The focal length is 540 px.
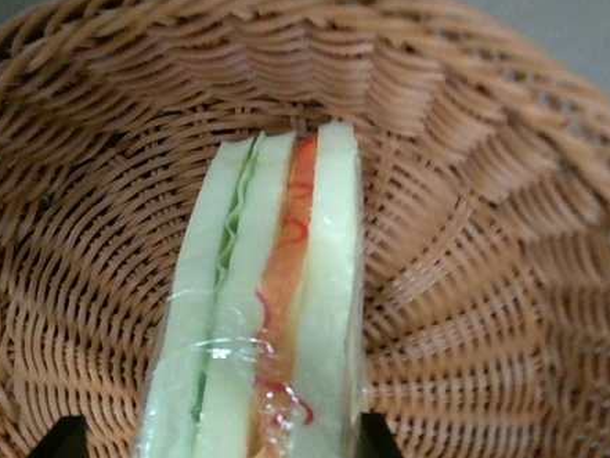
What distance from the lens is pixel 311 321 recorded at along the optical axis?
0.421ft

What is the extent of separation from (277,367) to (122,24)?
0.320 feet

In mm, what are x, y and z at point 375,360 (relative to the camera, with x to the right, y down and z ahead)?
(26, 49, 202)

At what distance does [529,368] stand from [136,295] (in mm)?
150

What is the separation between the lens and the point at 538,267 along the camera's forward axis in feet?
0.615

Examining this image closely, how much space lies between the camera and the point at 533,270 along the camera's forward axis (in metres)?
0.192

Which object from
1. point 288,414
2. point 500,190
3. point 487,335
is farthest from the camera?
point 487,335

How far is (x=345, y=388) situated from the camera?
0.124 metres

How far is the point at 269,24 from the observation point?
0.144m

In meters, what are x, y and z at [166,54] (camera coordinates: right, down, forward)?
(-0.041, -0.052, 0.158)

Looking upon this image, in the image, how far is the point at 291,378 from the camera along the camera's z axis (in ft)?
0.402

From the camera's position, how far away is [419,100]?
0.158m

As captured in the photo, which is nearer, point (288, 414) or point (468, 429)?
point (288, 414)

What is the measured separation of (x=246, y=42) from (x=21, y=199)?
0.347 ft

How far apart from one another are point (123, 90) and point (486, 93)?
4.33 inches

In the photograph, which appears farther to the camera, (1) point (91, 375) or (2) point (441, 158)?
(1) point (91, 375)

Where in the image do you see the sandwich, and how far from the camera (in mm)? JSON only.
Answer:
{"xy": [263, 353], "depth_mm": 124}

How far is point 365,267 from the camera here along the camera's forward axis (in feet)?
0.636
